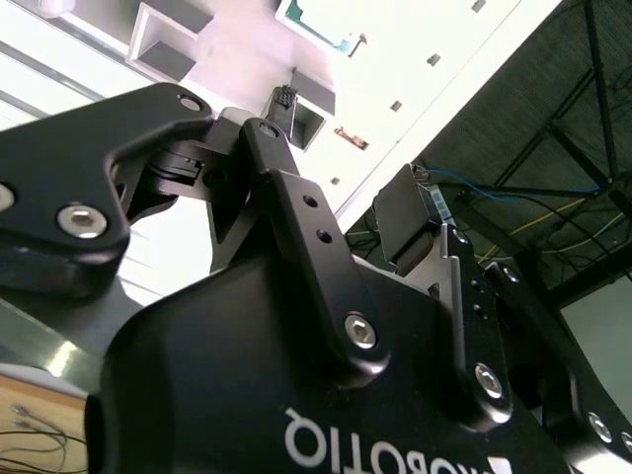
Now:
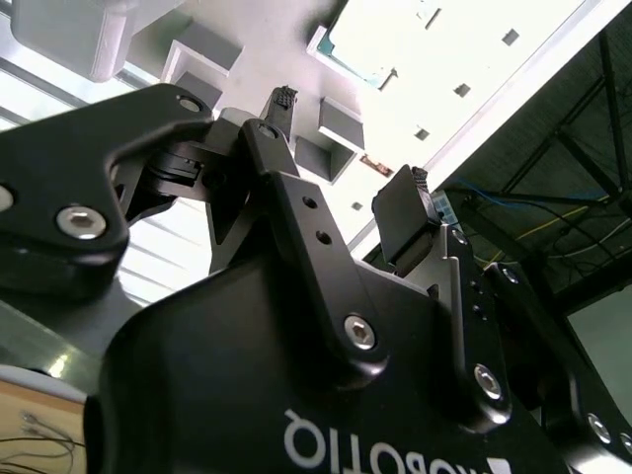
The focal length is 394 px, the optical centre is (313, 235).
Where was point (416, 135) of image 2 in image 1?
[391, 107]
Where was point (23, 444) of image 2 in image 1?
[15, 438]
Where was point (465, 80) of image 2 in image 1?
[436, 50]
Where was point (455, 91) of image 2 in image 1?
[427, 61]
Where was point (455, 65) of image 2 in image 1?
[425, 33]
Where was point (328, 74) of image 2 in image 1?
[298, 42]
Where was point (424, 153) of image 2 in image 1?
[399, 126]
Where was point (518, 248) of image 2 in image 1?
[512, 243]
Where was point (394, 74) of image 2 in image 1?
[363, 41]
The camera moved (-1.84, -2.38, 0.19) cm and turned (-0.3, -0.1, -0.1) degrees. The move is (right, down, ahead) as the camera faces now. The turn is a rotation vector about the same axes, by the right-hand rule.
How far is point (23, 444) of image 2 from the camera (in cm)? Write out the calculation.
Same point in image 1: (15, 438)
Lens distortion: small
With the camera's turn undone = (15, 438) rotated by (0.3, 0.1, 0.1) degrees = (17, 435)
Disparity in y = 435 − 444 = -9 px, too small to triangulate
Depth by eye ≈ 101.3 cm
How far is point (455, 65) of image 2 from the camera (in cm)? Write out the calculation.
Same point in image 1: (425, 33)
Lens distortion: small
With the camera's turn undone = (425, 33) rotated by (0.3, 0.1, 0.1) degrees = (426, 30)
Disparity in y = 30 − 65 = -35 px
Pixels from centre = 30 − 235 = -205 px
Depth = (focal length × move down − pixels from centre × move ahead) / disparity = (394 × (-2.38) − (-205) × 0.19) / (-35) = (-937.72 − (-38.95)) / (-35) = -898.77 / (-35) = 25.7 cm
